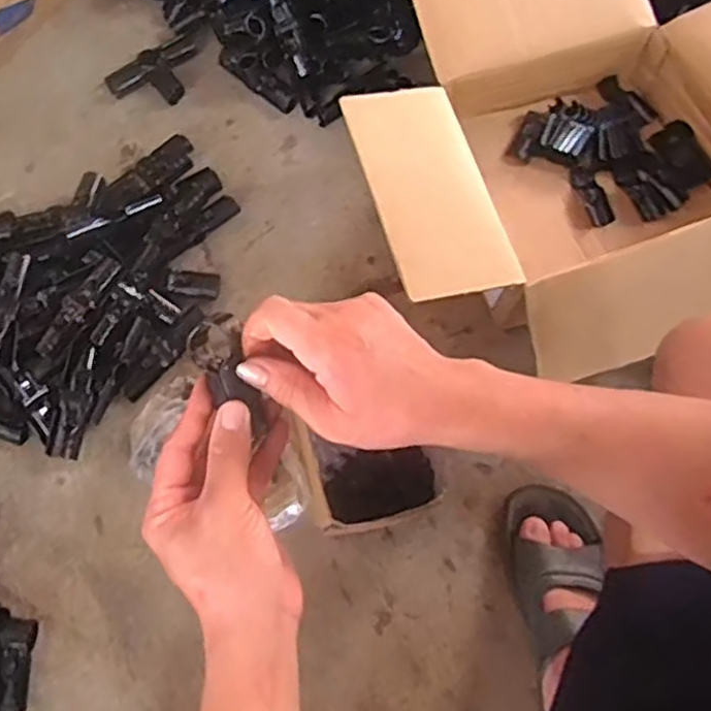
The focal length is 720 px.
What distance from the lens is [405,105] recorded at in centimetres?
79.7

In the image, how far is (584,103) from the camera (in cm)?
93.7

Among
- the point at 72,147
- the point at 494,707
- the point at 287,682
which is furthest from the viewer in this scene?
the point at 72,147

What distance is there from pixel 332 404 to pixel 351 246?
19.43 inches

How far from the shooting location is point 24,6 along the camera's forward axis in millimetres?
905

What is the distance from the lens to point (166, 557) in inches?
16.95

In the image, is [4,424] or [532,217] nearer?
[4,424]

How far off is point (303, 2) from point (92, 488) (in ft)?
2.171

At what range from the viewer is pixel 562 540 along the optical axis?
83.2 cm

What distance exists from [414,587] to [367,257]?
38.2cm

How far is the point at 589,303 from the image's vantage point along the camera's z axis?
800mm

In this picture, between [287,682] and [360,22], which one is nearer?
[287,682]

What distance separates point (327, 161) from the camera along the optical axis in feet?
3.090

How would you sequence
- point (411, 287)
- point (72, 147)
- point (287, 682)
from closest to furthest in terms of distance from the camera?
point (287, 682)
point (411, 287)
point (72, 147)

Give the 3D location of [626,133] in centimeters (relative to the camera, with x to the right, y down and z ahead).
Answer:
(33.8, -28.4, 92.5)

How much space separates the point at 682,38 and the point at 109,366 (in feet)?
2.591

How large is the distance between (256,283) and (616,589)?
0.510 m

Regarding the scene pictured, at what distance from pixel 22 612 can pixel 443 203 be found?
24.27 inches

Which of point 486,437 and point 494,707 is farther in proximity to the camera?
point 494,707

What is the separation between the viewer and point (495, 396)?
18.15 inches

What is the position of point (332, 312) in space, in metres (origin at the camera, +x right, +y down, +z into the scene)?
(-0.016, -0.029, 0.449)

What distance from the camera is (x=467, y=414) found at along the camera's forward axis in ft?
1.476

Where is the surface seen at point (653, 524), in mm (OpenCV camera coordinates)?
(171, 95, 461)
